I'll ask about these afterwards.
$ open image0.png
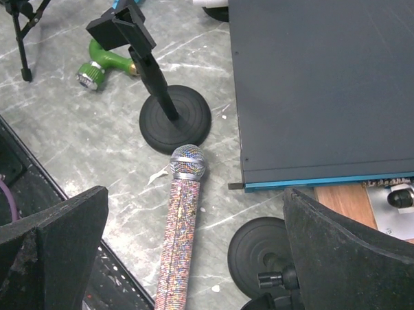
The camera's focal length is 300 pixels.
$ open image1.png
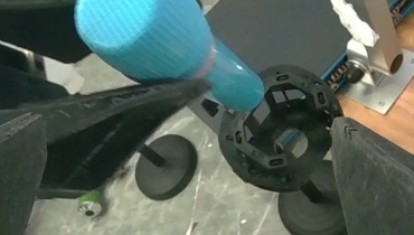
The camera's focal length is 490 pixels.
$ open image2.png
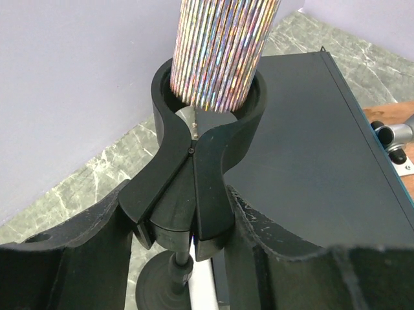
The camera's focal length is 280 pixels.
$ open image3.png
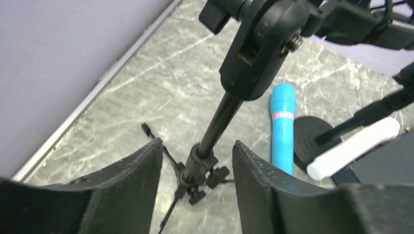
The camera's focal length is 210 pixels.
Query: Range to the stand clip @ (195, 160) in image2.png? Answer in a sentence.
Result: Relative to the camera, the stand clip @ (195, 160) in image2.png sits at a depth of 12.0 cm.
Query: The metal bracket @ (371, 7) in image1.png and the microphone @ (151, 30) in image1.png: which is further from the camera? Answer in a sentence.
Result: Ranking the metal bracket @ (371, 7) in image1.png and the microphone @ (151, 30) in image1.png by depth, the farther comes out as the metal bracket.
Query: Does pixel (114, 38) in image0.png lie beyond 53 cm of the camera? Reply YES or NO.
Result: NO
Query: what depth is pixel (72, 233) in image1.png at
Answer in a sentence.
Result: The distance from the camera to pixel (72, 233) in image1.png is 83.7 cm.
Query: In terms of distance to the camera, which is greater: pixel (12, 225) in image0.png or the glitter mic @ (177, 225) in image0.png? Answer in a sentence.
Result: Depth comparison of pixel (12, 225) in image0.png and the glitter mic @ (177, 225) in image0.png: the farther is the glitter mic @ (177, 225) in image0.png.
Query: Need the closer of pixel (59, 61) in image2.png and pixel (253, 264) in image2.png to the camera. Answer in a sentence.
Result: Pixel (59, 61) in image2.png and pixel (253, 264) in image2.png differ in depth, and the closer of them is pixel (253, 264) in image2.png.
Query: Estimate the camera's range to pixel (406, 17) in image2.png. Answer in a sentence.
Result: Pixel (406, 17) in image2.png lies at roughly 66.1 cm from the camera.
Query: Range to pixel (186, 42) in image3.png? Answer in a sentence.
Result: By my estimate, pixel (186, 42) in image3.png is 43.3 cm from the camera.
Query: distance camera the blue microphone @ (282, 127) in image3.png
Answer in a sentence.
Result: The z-distance from the camera to the blue microphone @ (282, 127) in image3.png is 34.8 cm.
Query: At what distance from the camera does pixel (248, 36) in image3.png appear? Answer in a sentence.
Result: The scene depth at pixel (248, 36) in image3.png is 11.7 cm.
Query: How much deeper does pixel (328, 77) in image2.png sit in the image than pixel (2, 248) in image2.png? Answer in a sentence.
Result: Compared with pixel (2, 248) in image2.png, pixel (328, 77) in image2.png is farther from the lens by 50.5 cm.
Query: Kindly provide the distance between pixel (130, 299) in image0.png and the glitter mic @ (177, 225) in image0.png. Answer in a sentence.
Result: Pixel (130, 299) in image0.png and the glitter mic @ (177, 225) in image0.png are 12.8 cm apart.
